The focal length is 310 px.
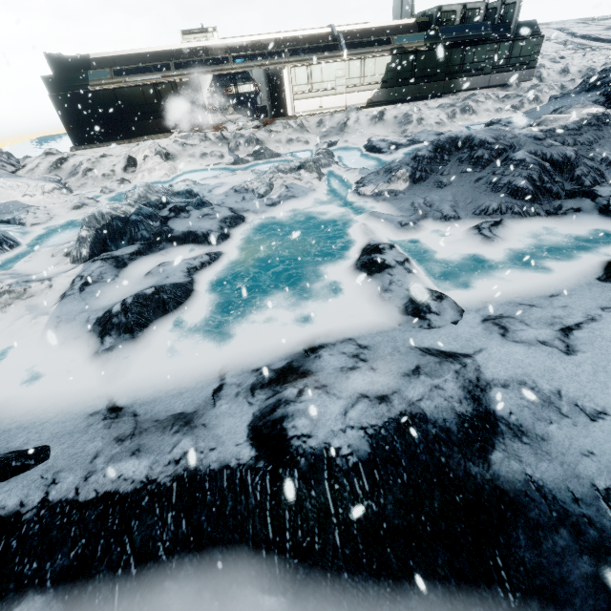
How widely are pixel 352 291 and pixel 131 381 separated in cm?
417

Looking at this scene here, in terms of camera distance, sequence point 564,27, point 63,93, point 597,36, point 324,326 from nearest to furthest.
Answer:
point 324,326, point 63,93, point 597,36, point 564,27

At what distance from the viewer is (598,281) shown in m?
5.36

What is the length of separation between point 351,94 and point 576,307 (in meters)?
21.7

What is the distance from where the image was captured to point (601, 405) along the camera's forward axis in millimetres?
3293

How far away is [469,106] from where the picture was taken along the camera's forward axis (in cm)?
1834

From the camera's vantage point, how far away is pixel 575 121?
9.43 m

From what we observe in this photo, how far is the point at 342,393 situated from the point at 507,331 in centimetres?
263

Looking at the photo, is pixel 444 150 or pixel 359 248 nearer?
pixel 359 248

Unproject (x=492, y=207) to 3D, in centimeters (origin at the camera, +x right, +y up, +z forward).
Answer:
(483, 253, 791)

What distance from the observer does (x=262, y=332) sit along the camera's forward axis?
216 inches

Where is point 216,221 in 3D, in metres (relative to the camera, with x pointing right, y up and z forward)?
(-2.63, 2.49, 8.99)

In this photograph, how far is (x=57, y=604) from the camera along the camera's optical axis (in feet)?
8.78

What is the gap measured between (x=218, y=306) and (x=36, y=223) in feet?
31.5

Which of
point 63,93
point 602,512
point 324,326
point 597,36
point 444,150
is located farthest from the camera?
point 597,36

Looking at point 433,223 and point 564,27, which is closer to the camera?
point 433,223

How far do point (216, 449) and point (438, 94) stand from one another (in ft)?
89.2

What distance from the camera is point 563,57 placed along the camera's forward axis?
2891 centimetres

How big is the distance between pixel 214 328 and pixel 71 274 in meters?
4.48

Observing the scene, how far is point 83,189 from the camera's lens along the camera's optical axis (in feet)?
47.7

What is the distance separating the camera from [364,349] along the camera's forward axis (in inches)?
175

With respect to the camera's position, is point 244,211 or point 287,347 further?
point 244,211

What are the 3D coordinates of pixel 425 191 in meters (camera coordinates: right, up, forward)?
(3.58, 3.41, 9.14)
